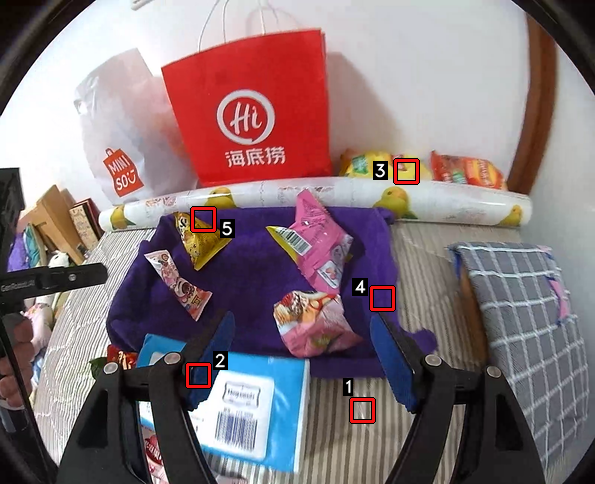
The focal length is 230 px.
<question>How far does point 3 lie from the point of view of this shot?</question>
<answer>345 mm</answer>
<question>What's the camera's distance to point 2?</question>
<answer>67 mm</answer>
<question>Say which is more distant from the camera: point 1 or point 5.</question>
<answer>point 5</answer>
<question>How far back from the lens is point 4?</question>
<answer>216 mm</answer>
